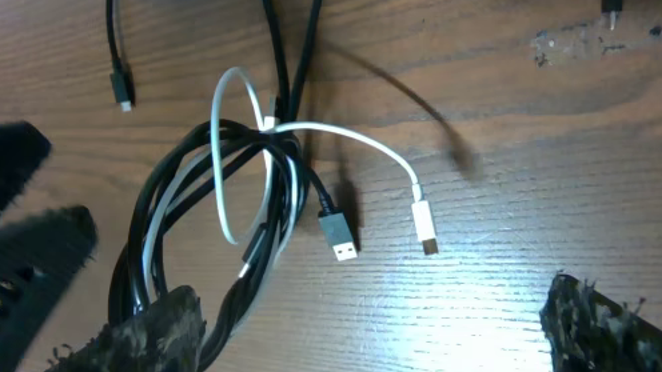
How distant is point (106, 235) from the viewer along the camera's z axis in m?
0.357

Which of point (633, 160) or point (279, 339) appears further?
point (279, 339)

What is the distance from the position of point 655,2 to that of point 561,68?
42 millimetres

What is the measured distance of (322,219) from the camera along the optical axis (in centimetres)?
24.2

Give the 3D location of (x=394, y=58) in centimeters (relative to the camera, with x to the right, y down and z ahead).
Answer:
(3.3, -6.6, 21.7)

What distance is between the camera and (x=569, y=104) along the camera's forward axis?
7.24 inches

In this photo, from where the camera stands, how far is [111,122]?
1.074 ft

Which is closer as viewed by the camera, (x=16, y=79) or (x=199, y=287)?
(x=199, y=287)

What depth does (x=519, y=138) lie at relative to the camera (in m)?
0.197

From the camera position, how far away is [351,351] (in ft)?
0.877

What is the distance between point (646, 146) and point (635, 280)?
0.061m

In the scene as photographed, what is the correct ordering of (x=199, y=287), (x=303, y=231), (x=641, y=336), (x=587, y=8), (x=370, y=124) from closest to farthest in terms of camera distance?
(x=641, y=336) < (x=587, y=8) < (x=370, y=124) < (x=303, y=231) < (x=199, y=287)

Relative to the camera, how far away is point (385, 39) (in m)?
0.218

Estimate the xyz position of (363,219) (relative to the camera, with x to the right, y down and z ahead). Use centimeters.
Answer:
(1.9, 1.9, 24.5)

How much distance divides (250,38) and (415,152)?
12.0 centimetres

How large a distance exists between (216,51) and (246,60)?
0.076ft

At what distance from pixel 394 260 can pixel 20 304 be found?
170mm

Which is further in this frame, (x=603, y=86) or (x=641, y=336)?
(x=603, y=86)

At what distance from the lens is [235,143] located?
21.1 centimetres

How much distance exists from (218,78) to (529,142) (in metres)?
0.186

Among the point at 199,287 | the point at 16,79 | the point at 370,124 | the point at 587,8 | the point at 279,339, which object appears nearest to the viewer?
the point at 587,8

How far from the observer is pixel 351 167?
0.793 feet

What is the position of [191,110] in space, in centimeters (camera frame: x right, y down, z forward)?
(-9.1, -5.0, 28.9)
